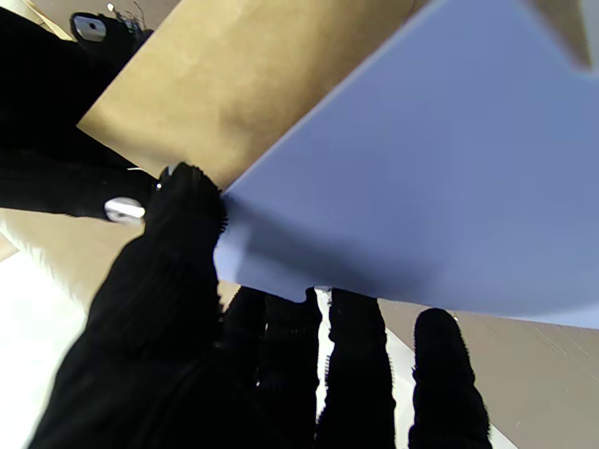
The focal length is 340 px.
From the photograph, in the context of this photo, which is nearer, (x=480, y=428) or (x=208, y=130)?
(x=480, y=428)

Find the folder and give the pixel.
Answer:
[453,186]

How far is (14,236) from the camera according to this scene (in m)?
0.501

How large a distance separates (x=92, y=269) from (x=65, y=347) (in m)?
0.114

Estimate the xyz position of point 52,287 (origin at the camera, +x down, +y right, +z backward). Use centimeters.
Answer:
(9.1, -35.7, -46.7)

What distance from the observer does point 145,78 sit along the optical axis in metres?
0.138

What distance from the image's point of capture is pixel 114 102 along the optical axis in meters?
0.147

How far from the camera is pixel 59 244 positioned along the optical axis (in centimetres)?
50.3

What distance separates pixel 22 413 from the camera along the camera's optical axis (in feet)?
1.240

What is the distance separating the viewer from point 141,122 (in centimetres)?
15.4

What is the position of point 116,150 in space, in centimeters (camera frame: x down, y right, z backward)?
(-3.8, -9.3, -16.8)

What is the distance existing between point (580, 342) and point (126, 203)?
0.323 m

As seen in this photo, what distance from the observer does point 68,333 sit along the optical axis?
436 millimetres

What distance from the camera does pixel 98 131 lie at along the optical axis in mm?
160

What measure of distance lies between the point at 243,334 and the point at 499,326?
0.926ft

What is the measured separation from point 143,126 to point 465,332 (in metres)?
0.359

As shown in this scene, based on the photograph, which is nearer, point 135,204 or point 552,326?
point 135,204

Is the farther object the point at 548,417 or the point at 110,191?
the point at 548,417
